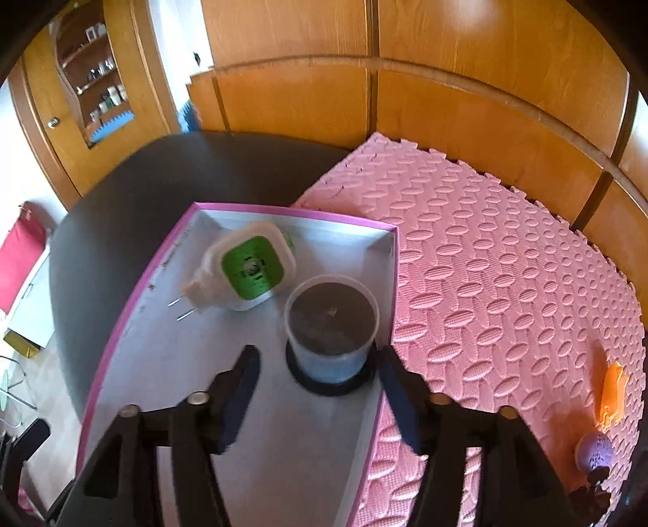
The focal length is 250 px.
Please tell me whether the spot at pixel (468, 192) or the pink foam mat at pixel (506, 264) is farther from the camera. The spot at pixel (468, 192) is more distant.
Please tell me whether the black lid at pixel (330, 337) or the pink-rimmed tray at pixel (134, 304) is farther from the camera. The pink-rimmed tray is more distant.
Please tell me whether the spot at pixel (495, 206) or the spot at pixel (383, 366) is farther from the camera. The spot at pixel (495, 206) is more distant.
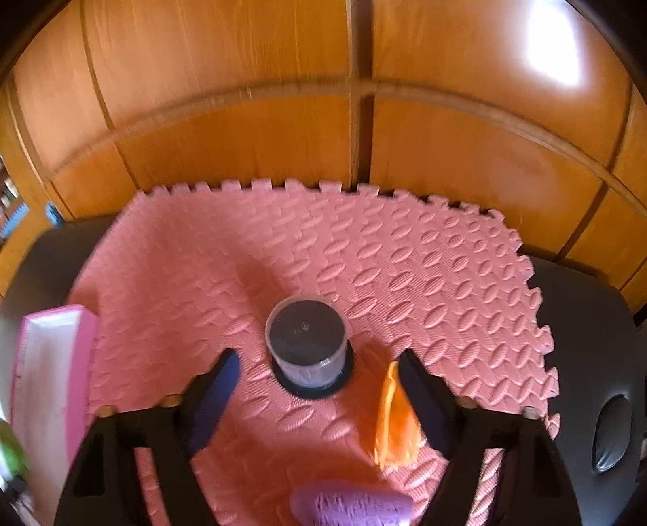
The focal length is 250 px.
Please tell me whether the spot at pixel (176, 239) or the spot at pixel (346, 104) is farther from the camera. The spot at pixel (176, 239) is more distant.
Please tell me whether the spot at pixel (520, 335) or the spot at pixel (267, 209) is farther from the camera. The spot at pixel (267, 209) is more distant.
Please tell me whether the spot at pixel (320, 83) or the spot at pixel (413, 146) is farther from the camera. The spot at pixel (413, 146) is more distant.
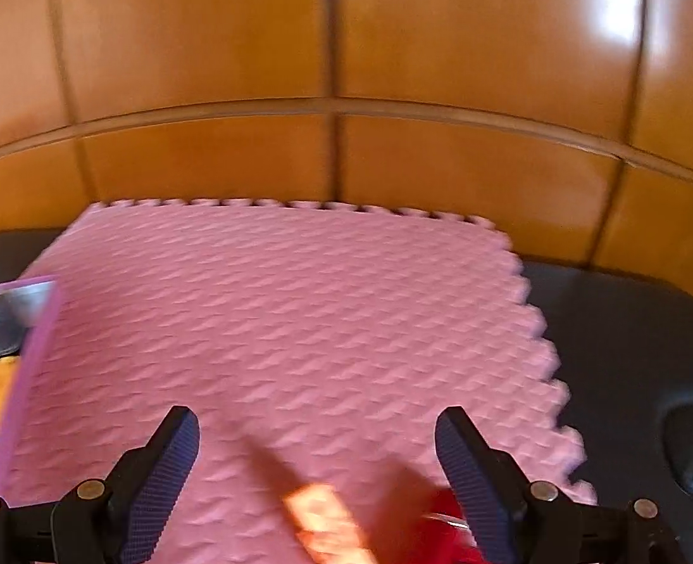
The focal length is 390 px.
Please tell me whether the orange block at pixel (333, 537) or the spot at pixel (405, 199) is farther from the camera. The spot at pixel (405, 199) is more distant.
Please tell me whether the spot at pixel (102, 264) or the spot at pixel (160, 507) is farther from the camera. The spot at pixel (102, 264) is more distant.
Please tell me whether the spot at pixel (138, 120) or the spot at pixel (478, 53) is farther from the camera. The spot at pixel (138, 120) is more distant.
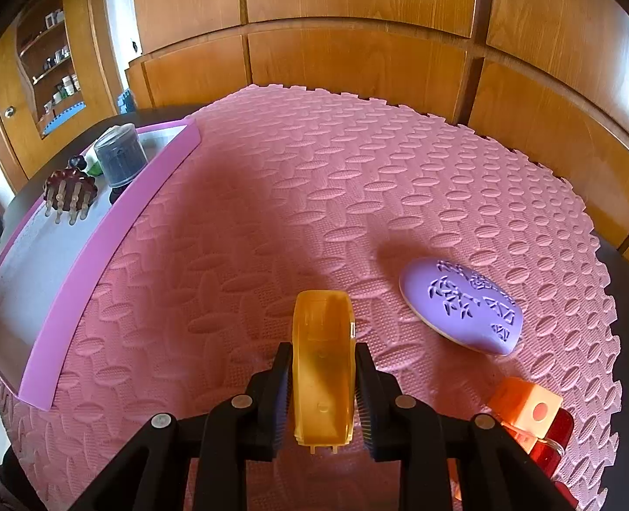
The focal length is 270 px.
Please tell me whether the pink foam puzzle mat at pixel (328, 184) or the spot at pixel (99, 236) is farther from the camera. The pink foam puzzle mat at pixel (328, 184) is more distant.
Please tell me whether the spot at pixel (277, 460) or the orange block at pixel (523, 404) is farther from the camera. The spot at pixel (277, 460) is more distant.
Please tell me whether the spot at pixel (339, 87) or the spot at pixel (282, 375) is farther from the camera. The spot at pixel (339, 87) is more distant.
